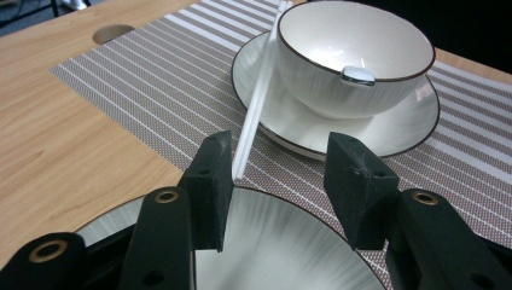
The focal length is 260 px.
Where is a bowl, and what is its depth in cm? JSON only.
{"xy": [356, 54], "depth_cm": 23.5}
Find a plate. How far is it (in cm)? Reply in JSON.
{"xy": [285, 253], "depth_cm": 14.5}
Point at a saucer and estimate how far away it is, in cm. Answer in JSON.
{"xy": [391, 132], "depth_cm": 22.1}
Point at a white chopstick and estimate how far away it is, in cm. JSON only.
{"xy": [251, 122], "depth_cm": 18.2}
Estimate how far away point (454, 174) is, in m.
0.21
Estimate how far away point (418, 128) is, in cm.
20.9
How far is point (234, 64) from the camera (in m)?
0.23
